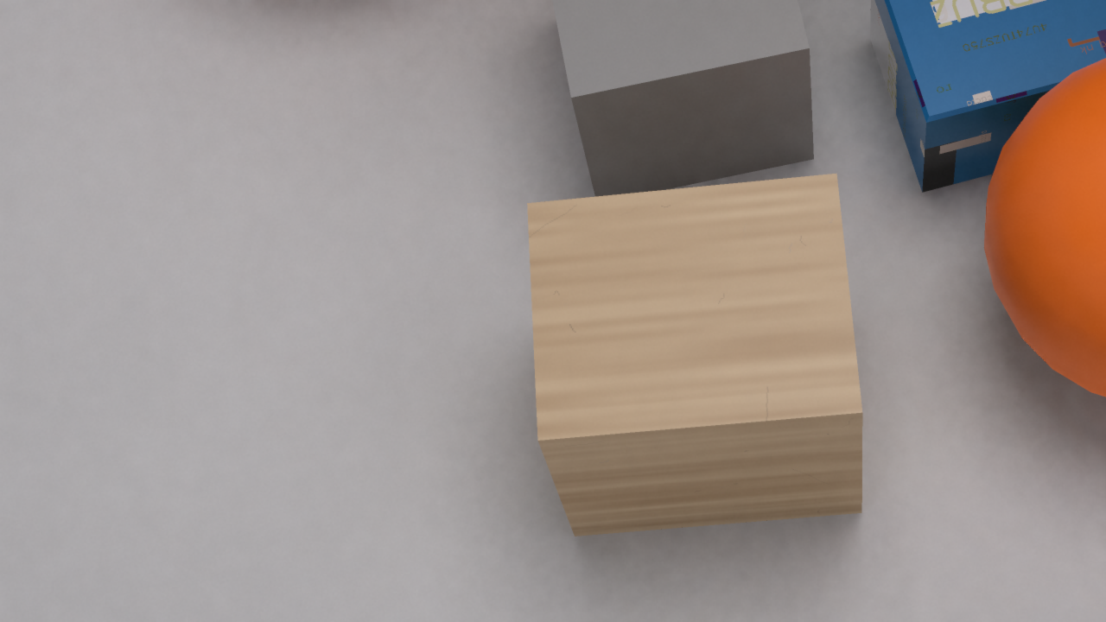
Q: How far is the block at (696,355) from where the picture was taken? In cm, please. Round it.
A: 40 centimetres
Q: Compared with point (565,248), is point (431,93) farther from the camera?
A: Yep
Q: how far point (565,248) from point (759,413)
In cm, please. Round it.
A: 5 centimetres
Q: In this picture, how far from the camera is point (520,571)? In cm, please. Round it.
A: 45 centimetres
